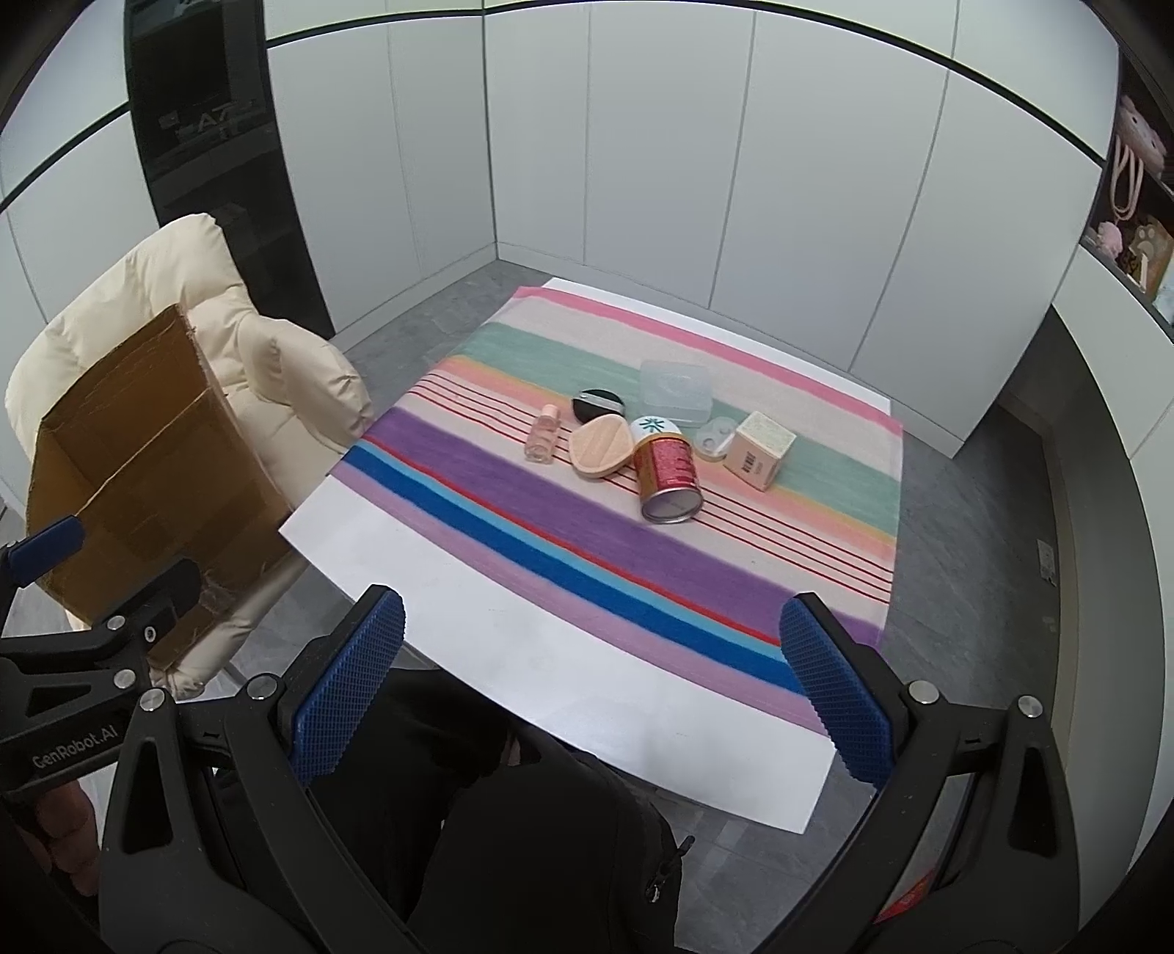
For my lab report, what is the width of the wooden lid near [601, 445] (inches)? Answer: around 2.5 inches
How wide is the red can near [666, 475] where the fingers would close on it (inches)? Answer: around 2.0 inches
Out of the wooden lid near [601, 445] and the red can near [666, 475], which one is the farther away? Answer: the wooden lid
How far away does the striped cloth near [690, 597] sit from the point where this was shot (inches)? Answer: around 14.1 inches
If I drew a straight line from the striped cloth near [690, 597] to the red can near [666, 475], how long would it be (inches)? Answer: around 4.1 inches
